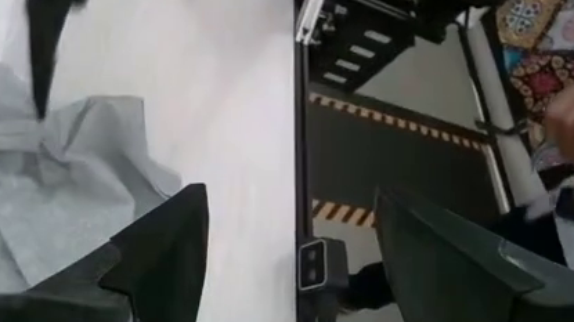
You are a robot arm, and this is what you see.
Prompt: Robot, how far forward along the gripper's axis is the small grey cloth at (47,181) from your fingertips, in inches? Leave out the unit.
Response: 9.9

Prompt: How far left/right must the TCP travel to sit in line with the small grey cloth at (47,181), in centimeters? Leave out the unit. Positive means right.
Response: -18.7

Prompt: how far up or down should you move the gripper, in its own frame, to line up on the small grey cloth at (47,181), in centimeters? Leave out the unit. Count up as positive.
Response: -12.0

